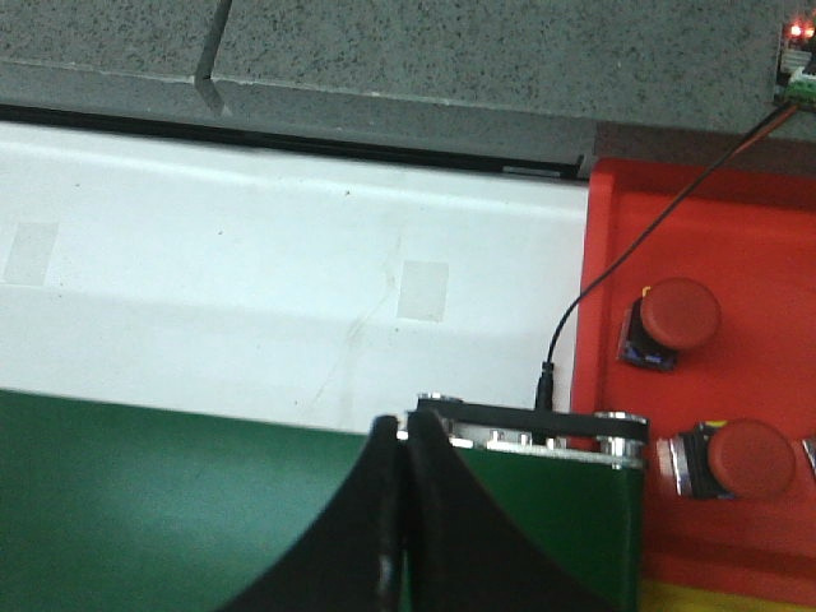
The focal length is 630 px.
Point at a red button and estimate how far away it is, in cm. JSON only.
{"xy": [678, 309], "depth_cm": 31.5}
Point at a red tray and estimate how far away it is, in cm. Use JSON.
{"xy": [741, 236], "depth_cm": 40.0}
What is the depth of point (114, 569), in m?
0.311
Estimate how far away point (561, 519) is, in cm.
29.9
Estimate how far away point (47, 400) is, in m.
0.336
